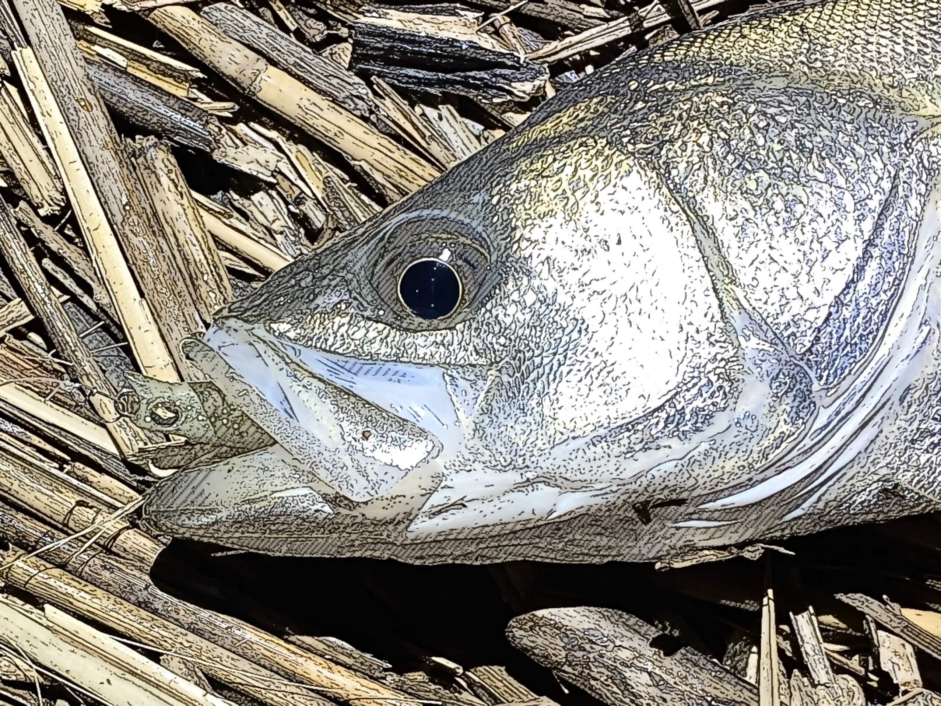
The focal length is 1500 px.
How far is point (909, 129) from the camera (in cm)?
25.5
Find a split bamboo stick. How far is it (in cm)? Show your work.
Location: (297, 102)
Edges: (153, 11), (421, 183)
Size in pixels = sqrt((421 - 153)^2 + (183 - 11)^2) = 318 px
Physical size: about 7.2 cm
Depth = focal length * physical size / size in pixels = 1500 * 7.2 / 318 = 34.0 cm
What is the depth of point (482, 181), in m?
0.257
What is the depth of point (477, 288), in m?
0.250
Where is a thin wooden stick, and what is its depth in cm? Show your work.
Location: (95, 227)
Edges: (19, 49), (163, 379)
Size in pixels = sqrt((163 - 19)^2 + (379 - 49)^2) = 360 px
Physical size: about 7.8 cm
Depth = focal length * physical size / size in pixels = 1500 * 7.8 / 360 = 32.5 cm
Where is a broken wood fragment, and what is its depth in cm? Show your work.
Location: (85, 181)
Edges: (31, 0), (161, 378)
Size in pixels = sqrt((161 - 31)^2 + (378 - 0)^2) = 400 px
Physical size: about 8.7 cm
Depth = focal length * physical size / size in pixels = 1500 * 8.7 / 400 = 32.6 cm
